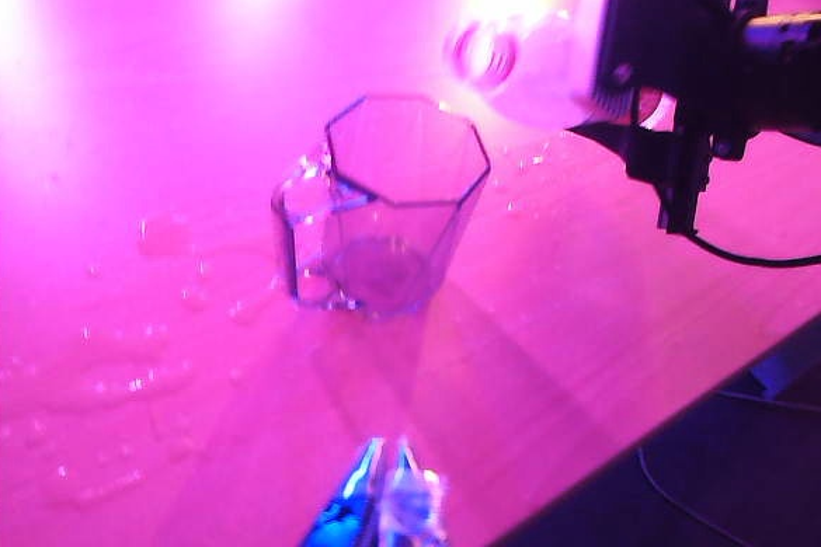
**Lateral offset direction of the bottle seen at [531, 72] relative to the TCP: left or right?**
Right.

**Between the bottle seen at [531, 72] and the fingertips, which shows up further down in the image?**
The fingertips.

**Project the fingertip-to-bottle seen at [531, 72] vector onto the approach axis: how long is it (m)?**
0.241 meters.

